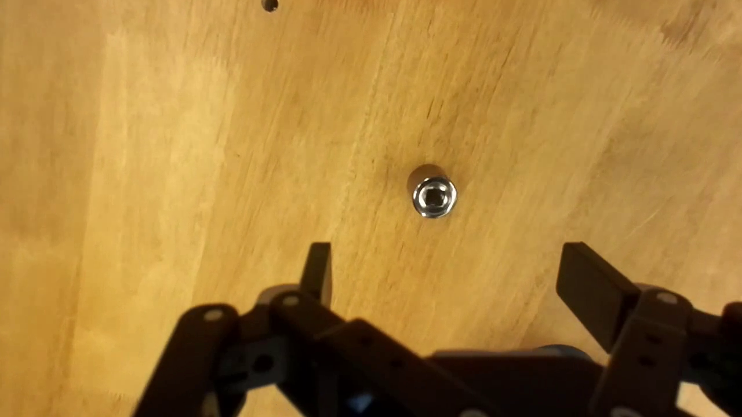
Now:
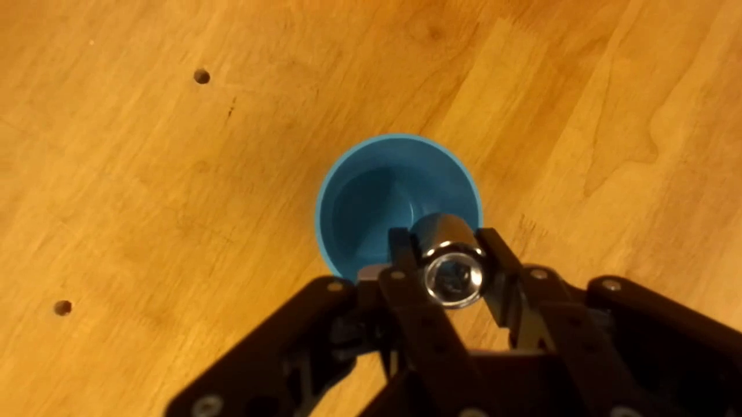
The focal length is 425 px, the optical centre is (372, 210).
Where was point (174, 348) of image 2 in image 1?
[387, 28]
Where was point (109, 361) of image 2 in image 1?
[327, 52]
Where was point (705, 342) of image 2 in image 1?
on the gripper
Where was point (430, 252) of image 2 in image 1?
moved
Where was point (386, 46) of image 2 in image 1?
out of view
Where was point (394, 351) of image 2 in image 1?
on the gripper
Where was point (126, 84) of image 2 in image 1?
out of view
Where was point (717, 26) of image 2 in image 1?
out of view
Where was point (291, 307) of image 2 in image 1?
on the gripper
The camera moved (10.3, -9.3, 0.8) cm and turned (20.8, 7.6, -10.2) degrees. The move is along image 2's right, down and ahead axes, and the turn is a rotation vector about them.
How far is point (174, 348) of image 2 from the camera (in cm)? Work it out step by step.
In image 1: (387, 28)
Lens distortion: small
Without the rotation = (387, 28) rotated by (-20.8, -7.6, 10.2) degrees = (348, 192)
Parallax in x = 348 − 174 = 174 px
Pixels from centre = 348 − 372 = -24 px
Depth = (focal length × move right − pixels from centre × move ahead) / parallax = (425 × 10.3 − (-24) × 0.8) / 174 = (4377.5 − (-19.2)) / 174 = 4396.7 / 174 = 25.3 cm
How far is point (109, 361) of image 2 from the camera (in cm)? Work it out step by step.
In image 1: (327, 52)
Lens distortion: small
Without the rotation = (327, 52) rotated by (-20.8, -7.6, 10.2) degrees = (288, 201)
Parallax in x = 288 − 109 = 179 px
Pixels from centre = 288 − 372 = -84 px
Depth = (focal length × move right − pixels from centre × move ahead) / parallax = (425 × 10.3 − (-84) × 0.8) / 179 = (4377.5 − (-67.2)) / 179 = 4444.7 / 179 = 24.8 cm
